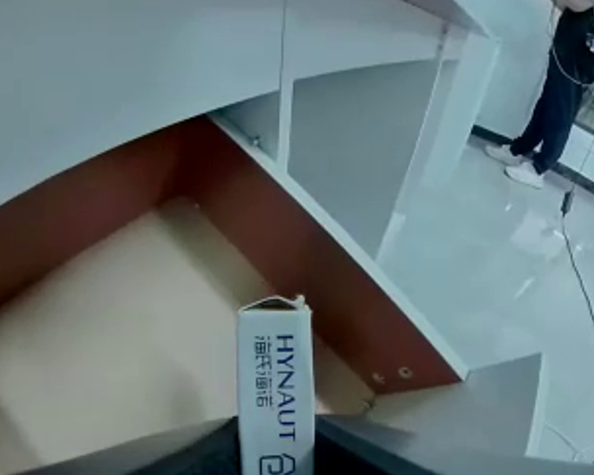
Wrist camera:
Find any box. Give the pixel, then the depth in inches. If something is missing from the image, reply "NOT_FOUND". (276, 466), 2.9 inches
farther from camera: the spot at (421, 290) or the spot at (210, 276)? The spot at (421, 290).
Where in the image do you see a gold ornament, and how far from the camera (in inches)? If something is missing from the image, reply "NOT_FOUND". NOT_FOUND
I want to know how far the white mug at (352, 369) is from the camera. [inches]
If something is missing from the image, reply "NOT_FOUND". NOT_FOUND
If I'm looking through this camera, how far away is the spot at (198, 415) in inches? Approx. 7.1 inches.
